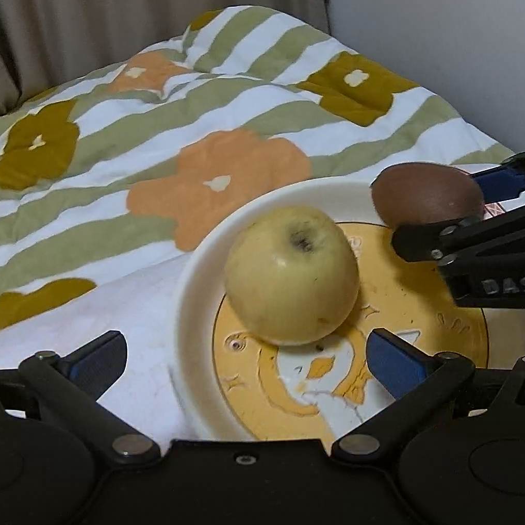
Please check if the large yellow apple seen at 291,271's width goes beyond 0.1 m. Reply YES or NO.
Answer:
NO
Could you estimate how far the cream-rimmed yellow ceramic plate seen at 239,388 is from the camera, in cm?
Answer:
20 cm
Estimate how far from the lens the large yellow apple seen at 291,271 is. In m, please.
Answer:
0.18 m
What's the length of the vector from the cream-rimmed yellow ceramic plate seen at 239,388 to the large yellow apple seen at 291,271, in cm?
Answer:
7 cm
